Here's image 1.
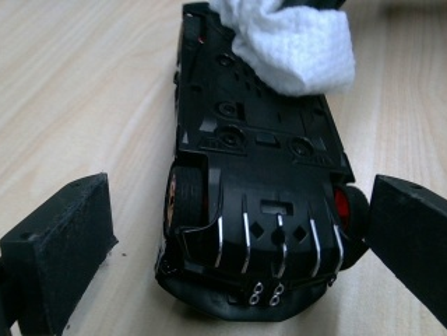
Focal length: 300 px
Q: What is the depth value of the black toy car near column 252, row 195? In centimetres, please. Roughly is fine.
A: It's 8 cm away.
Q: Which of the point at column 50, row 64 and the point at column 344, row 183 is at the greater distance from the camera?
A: Probably the point at column 50, row 64.
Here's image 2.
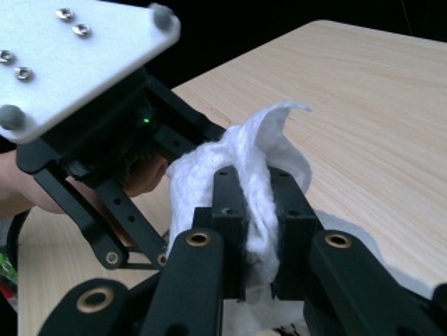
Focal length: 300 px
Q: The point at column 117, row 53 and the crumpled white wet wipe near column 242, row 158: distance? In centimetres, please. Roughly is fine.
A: Estimated: 5 cm.
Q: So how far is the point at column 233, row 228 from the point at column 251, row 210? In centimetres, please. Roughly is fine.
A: Around 1 cm, point to point.
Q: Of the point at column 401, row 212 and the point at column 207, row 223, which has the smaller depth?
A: It looks like the point at column 207, row 223 is nearer.
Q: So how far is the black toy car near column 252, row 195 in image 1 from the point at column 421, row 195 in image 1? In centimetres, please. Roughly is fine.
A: Approximately 4 cm.
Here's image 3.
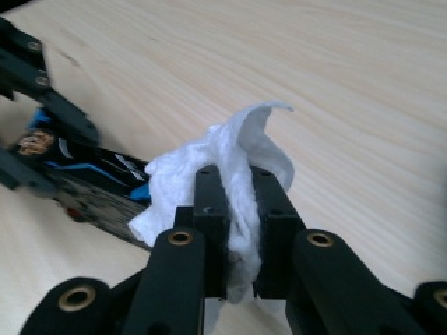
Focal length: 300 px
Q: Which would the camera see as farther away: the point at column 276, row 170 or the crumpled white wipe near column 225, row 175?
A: The point at column 276, row 170, by depth.
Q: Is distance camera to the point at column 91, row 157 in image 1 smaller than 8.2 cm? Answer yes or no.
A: no
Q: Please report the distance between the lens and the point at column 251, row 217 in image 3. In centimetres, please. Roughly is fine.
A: Roughly 8 cm.
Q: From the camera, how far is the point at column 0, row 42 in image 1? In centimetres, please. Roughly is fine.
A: Roughly 19 cm from the viewpoint.
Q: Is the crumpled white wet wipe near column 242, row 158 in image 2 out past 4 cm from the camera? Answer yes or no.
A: yes
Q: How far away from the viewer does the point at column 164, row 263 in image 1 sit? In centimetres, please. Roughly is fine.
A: Depth: 8 cm.
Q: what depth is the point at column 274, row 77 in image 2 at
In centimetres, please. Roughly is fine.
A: I'd estimate 47 cm.
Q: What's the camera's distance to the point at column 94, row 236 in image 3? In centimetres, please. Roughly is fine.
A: Estimated at 19 cm.
